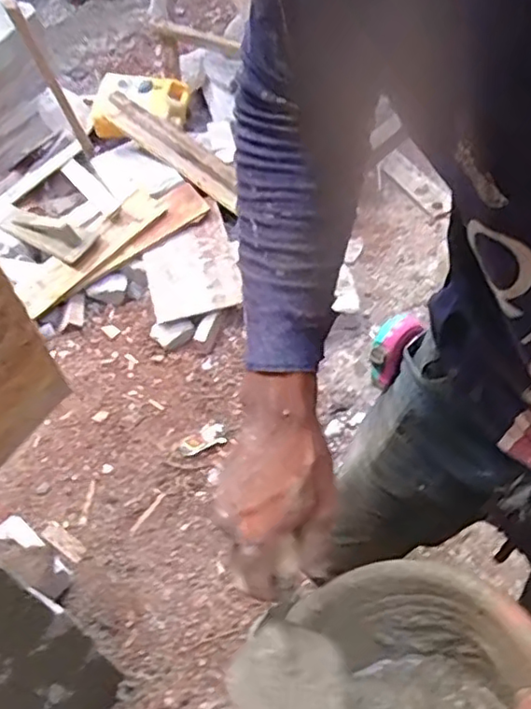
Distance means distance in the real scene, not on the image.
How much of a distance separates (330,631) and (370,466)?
0.569 ft

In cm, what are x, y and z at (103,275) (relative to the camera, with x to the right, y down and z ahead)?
(-42.9, -20.2, 172.8)

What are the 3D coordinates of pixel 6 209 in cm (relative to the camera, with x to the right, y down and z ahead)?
(-75.8, -41.3, 194.4)

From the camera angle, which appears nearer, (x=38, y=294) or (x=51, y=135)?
(x=38, y=294)

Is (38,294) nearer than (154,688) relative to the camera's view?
No

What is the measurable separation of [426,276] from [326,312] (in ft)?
4.417

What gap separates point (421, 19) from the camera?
0.839ft

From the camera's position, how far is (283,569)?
0.441 meters

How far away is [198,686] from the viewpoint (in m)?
1.099

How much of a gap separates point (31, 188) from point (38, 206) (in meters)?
0.077

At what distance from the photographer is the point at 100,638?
1210 millimetres

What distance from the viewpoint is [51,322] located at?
1670mm

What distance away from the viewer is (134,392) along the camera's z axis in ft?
5.178

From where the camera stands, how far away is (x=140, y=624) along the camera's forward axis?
1.201 meters

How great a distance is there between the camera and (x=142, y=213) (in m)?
1.791

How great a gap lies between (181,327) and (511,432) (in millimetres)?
1203

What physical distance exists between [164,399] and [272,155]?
3.896 feet

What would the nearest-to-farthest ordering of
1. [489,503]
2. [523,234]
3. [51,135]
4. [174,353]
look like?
1. [523,234]
2. [489,503]
3. [174,353]
4. [51,135]

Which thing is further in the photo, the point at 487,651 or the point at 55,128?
the point at 55,128

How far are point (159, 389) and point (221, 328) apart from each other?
0.224 metres

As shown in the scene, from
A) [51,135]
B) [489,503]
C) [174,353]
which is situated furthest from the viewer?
[51,135]

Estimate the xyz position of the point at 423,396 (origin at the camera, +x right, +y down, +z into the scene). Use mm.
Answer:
(150, 41, 590)

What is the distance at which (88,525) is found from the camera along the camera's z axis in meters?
1.369
